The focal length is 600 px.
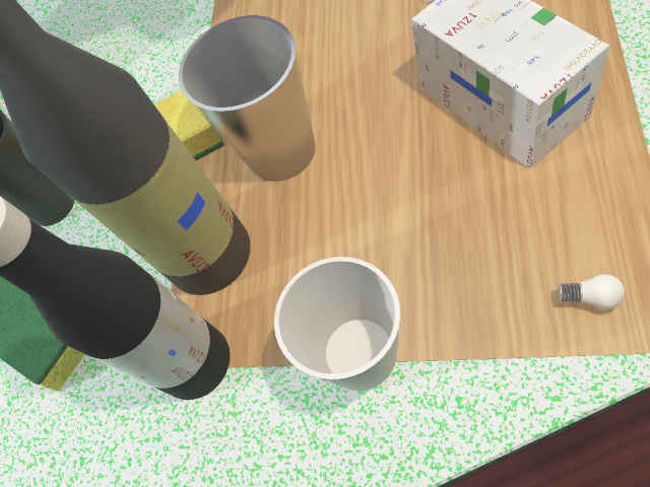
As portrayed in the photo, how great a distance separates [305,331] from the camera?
0.406 m

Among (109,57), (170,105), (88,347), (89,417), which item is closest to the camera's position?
(88,347)

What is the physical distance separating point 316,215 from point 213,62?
0.147 metres

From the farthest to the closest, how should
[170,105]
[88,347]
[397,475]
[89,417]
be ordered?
[170,105] > [89,417] > [397,475] > [88,347]

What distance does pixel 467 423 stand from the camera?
0.399 metres

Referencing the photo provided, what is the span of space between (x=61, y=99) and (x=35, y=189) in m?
0.242

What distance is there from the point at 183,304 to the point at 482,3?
0.313 meters

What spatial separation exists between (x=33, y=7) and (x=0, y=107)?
0.150 meters

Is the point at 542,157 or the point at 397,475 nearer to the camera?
the point at 397,475

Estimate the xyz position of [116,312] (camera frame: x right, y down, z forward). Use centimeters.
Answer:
(-11.3, 3.8, 32.4)

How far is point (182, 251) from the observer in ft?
1.380

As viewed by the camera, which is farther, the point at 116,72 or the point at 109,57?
the point at 109,57

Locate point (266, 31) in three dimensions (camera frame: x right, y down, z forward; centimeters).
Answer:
(-4.5, -16.2, 45.6)

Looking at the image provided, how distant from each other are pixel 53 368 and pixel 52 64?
0.262 m

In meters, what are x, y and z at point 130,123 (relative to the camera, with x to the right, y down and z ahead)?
(-0.107, -0.066, 0.328)

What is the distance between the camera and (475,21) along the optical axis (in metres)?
0.445

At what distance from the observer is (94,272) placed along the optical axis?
0.313 m

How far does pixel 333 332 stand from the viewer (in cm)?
44.3

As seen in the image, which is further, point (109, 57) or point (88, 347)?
point (109, 57)

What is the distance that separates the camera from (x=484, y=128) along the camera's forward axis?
485mm

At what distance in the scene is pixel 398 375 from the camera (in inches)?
16.67

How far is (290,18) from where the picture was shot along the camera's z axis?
60.6cm

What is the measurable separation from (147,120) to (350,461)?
25.7 centimetres
